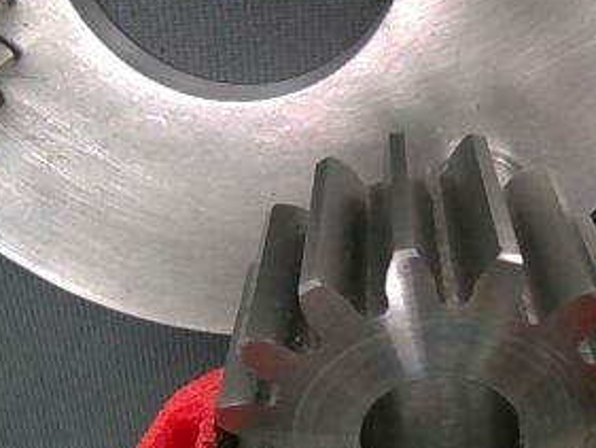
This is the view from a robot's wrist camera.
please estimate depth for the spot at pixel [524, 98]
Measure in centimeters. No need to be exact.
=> 11
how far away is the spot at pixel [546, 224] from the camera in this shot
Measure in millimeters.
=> 82
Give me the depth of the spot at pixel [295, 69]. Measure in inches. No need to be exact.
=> 5
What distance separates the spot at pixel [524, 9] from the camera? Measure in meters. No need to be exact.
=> 0.11
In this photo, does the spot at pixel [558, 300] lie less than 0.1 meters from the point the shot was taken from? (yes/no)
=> Yes.
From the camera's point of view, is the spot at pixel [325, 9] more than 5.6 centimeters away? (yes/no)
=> Yes.
